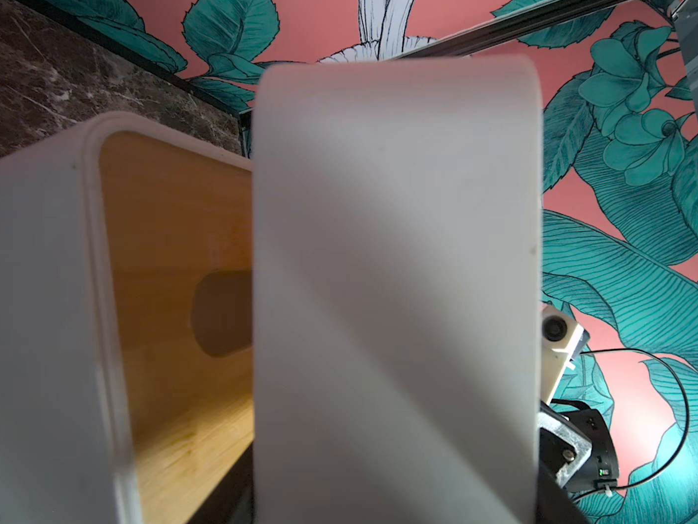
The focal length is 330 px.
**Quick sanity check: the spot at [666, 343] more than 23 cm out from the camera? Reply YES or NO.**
YES.

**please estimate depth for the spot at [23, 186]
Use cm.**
10.1 cm.

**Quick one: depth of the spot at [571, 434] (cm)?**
21.5 cm.

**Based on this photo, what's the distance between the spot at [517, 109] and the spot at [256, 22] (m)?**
0.689 m.

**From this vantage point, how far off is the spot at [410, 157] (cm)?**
6.3 cm.

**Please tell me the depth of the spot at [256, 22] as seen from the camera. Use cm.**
60.6 cm.

